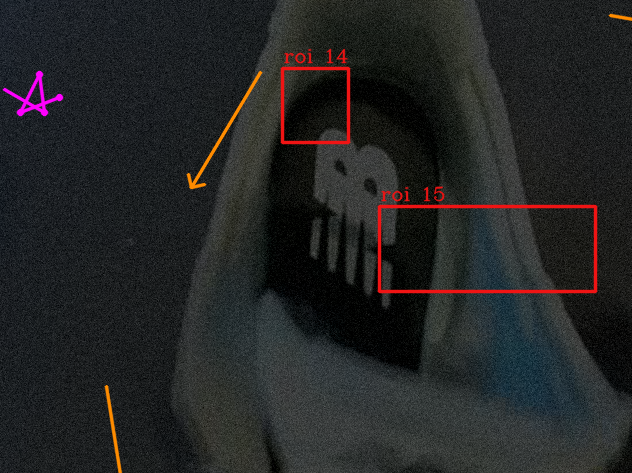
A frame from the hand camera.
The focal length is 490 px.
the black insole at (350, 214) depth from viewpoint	6.5 inches
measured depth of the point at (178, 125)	8.7 inches
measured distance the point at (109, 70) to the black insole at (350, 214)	6.4 inches
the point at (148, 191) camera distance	8.5 inches
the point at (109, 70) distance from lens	9.2 inches
